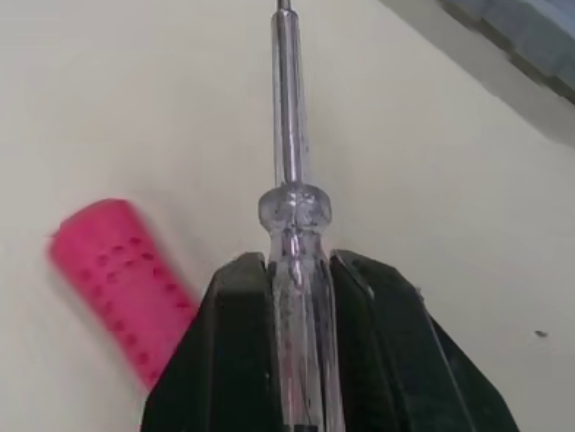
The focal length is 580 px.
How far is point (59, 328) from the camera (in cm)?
14.0
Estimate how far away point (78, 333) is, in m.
0.14
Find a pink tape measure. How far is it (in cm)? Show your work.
Position in the image: (106, 251)
Opposite edges: (95, 314), (165, 261)
Apparent size = sqrt((165 - 95)^2 + (314 - 261)^2) = 88 px
Physical size ≈ 2.0 cm
Distance = focal length * physical size / apparent size = 580 * 2.0 / 88 = 13.2 cm
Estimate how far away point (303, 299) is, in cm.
9.6
